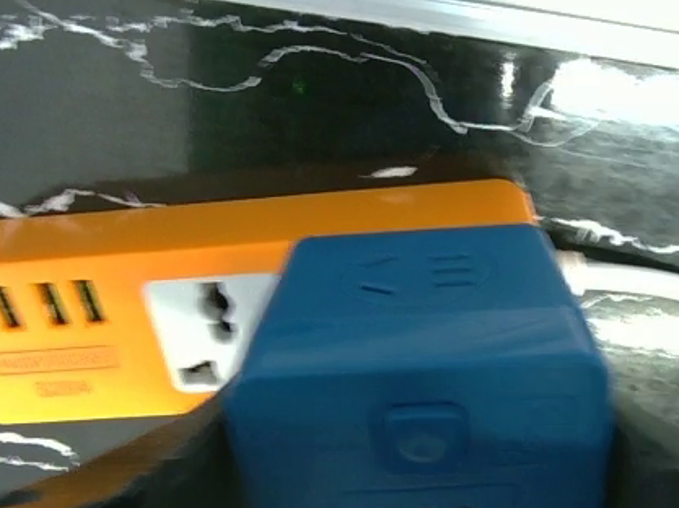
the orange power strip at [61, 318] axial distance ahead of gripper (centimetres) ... 1.8
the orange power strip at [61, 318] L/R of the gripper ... left
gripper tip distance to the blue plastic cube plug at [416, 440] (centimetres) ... 4.7
